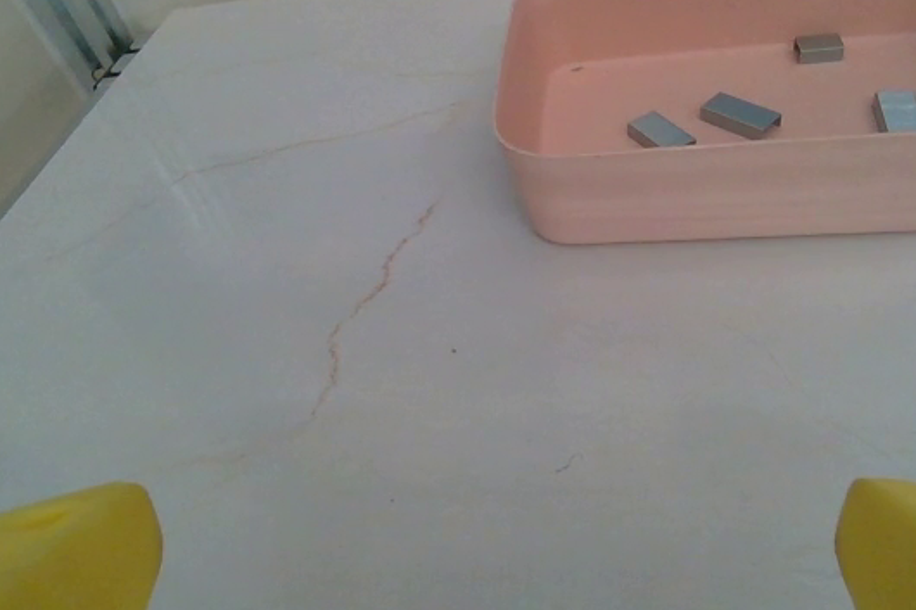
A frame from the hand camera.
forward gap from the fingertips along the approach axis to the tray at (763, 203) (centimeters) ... 12.0
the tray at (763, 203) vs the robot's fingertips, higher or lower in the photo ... higher
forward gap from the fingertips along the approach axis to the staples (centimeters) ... 18.3
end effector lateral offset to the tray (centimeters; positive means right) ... +8.0
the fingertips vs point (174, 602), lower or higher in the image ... higher
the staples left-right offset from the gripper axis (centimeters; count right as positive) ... +9.2
